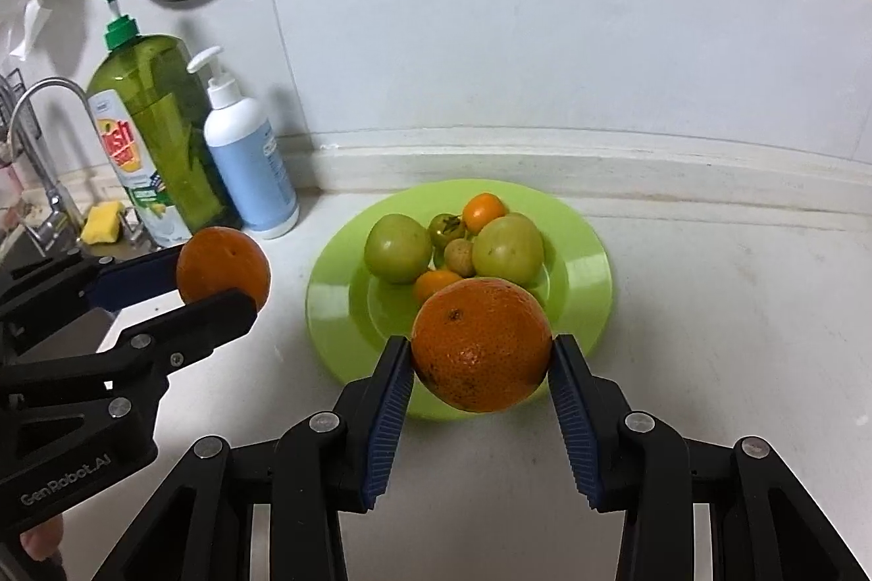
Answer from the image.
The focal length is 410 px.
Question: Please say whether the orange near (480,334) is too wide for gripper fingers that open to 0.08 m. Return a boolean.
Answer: false

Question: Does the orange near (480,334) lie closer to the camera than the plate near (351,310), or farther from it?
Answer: closer

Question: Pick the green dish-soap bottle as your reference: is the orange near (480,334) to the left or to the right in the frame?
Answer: right

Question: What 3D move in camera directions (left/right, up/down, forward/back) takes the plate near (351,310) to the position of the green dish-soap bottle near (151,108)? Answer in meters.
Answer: 0.181 m to the left; 0.159 m up; 0.035 m back

